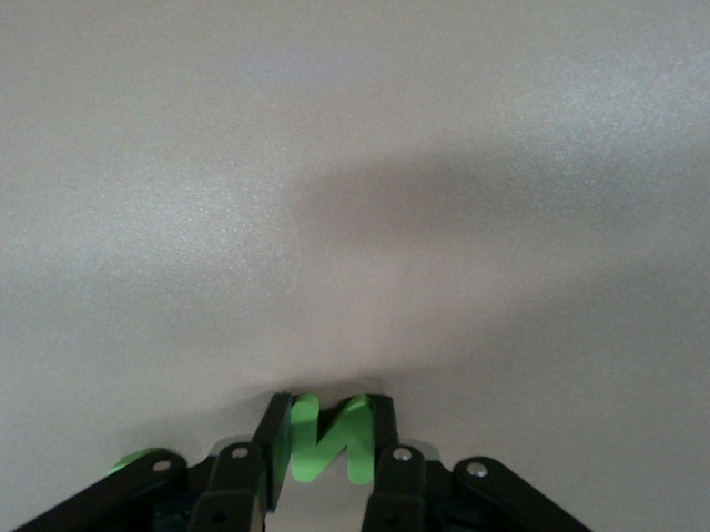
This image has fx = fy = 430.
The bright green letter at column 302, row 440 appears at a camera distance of 15.3 centimetres.
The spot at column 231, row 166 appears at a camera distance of 15.0 centimetres.
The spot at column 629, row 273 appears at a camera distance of 15.3 centimetres.
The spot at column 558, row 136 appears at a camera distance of 14.6 centimetres.
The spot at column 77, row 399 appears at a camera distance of 16.4 centimetres.
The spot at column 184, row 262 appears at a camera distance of 15.5 centimetres.
